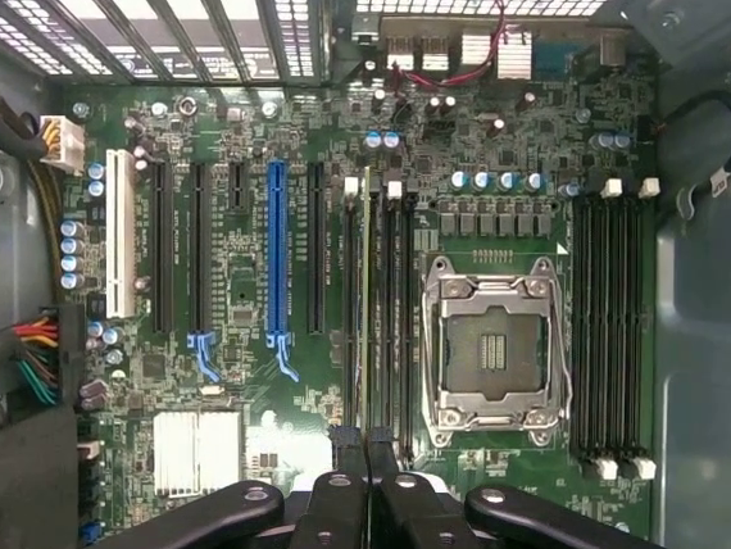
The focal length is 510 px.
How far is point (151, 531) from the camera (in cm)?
8.5
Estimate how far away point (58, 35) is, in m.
0.215
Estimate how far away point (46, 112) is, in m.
0.262
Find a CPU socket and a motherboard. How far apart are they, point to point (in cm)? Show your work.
CPU socket: pixel (494, 370), depth: about 27.2 cm
Motherboard: pixel (281, 257), depth: about 26.6 cm
Offset across the image: about 12.9 cm
Depth offset = 27.2 - 26.6 = 0.6 cm
Distance = sqrt(offset across the image^2 + depth offset^2) = sqrt(12.9^2 + 0.6^2) = 12.9 cm
